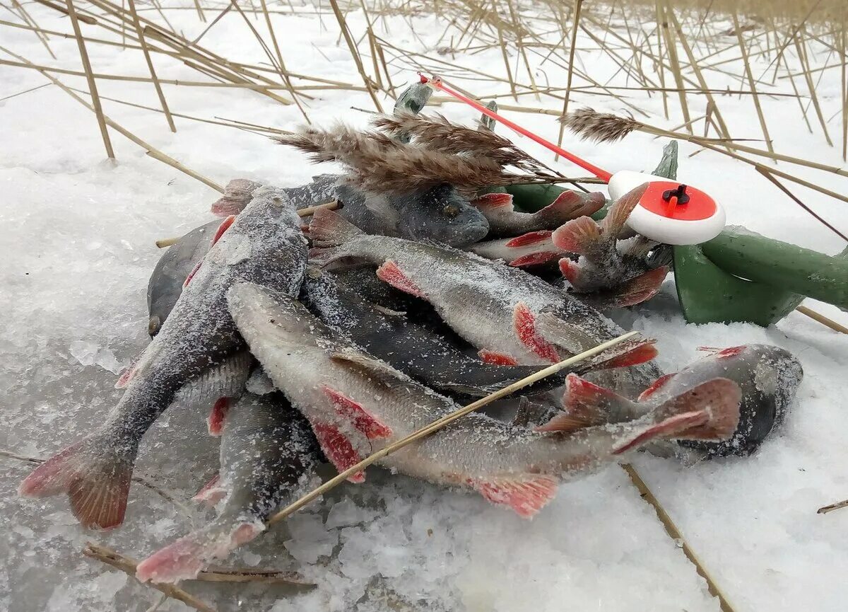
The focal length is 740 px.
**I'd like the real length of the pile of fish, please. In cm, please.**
44.6 cm

